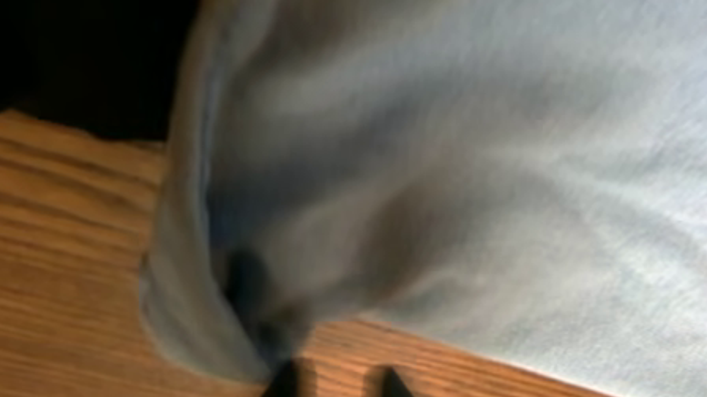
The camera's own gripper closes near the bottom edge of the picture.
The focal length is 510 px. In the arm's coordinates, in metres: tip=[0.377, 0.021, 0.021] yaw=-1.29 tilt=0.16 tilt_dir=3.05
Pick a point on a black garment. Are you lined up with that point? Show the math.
Black garment: at (2, 11)
Spot straight below the gripper: (344, 294)
Error right in the picture ≈ -0.048 m
Error up in the picture ≈ 0.063 m
Picture right, in the arm's axes = (cos(yaw), sin(yaw)) = (cos(-1.29), sin(-1.29)) = (0.277, -0.961)
Picture up, in the arm's axes = (-sin(yaw), cos(yaw)) = (0.961, 0.277)
Move = error right × picture right + error up × picture up = -0.048 × (0.277, -0.961) + 0.063 × (0.961, 0.277) = (0.047, 0.064) m
New position = tip + move = (0.377, 0.021) + (0.047, 0.064) = (0.424, 0.085) m
Length of the move = √(0.047² + 0.064²) = 0.079 m
Lined up (within 0.02 m)? 0.079 ≥ 0.02, so no
